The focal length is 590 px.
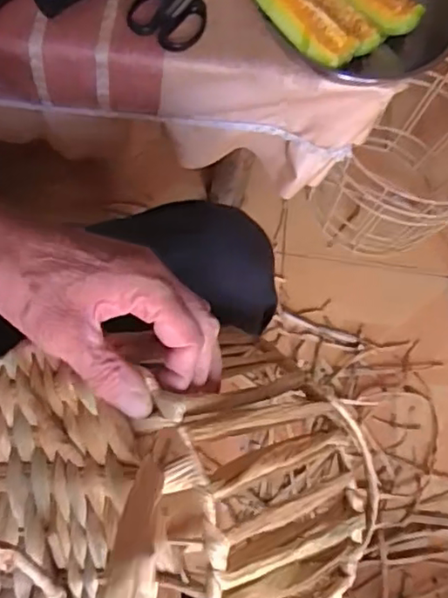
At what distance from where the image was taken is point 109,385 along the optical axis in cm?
31.0

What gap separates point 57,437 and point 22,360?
0.060m

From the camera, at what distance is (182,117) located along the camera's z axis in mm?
649

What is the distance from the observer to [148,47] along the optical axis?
0.581 m

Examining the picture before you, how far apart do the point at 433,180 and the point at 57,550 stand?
0.946 m

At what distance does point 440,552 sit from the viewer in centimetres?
87.8

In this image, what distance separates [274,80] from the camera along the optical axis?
596 millimetres

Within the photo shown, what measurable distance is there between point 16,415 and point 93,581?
108mm

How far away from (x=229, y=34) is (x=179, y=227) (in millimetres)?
243

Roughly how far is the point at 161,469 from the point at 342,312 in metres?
0.713

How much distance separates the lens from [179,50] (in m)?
0.574

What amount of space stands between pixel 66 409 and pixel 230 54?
0.403 meters

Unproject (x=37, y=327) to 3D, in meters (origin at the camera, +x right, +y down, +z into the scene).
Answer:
(-0.095, 0.014, 0.293)

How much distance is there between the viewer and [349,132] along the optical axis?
667 mm

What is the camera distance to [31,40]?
0.561 m

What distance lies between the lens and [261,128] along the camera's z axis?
0.670 meters

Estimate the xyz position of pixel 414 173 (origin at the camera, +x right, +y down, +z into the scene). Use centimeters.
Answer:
(33.7, -23.1, 109.2)

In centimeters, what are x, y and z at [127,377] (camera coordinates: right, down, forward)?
(-5.2, 4.0, 31.1)
